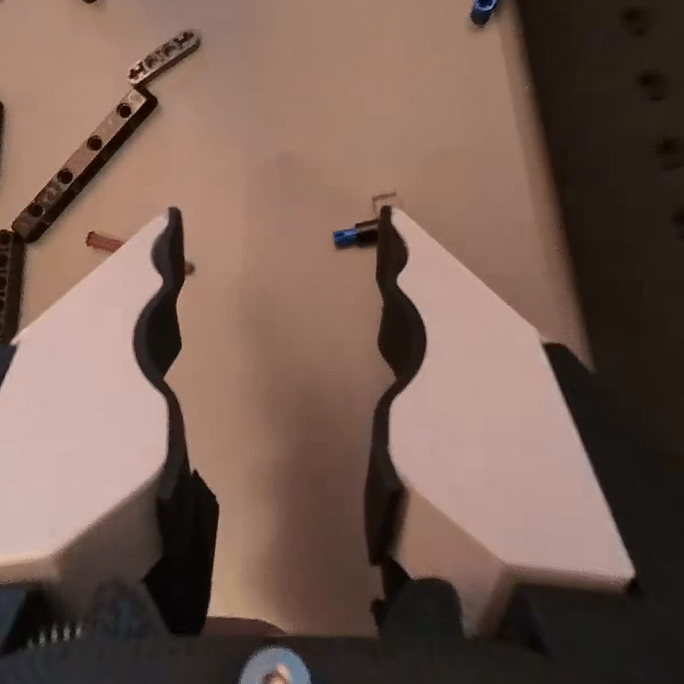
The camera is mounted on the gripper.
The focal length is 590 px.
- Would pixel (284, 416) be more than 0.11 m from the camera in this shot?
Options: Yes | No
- Yes
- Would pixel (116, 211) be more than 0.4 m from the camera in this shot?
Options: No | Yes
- No
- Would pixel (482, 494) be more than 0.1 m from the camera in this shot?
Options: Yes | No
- No
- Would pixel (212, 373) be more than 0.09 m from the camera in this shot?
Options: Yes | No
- Yes
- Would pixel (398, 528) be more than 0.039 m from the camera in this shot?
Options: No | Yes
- Yes
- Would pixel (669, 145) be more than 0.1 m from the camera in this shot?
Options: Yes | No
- Yes
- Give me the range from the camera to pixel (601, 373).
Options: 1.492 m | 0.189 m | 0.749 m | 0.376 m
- 0.189 m
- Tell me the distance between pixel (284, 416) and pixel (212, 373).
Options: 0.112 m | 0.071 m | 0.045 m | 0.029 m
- 0.029 m
